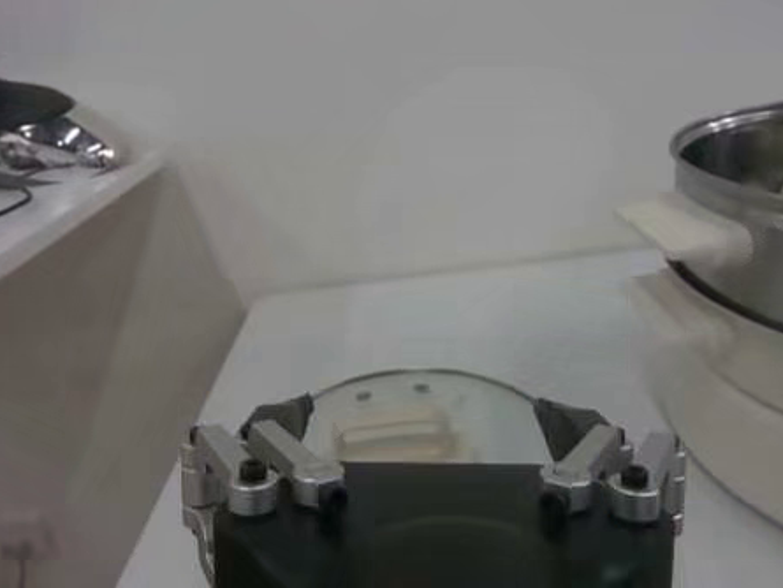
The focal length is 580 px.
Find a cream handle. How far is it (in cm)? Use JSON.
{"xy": [697, 238], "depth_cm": 31.6}
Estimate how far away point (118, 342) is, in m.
0.812
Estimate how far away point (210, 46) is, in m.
0.651
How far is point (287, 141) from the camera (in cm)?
69.3
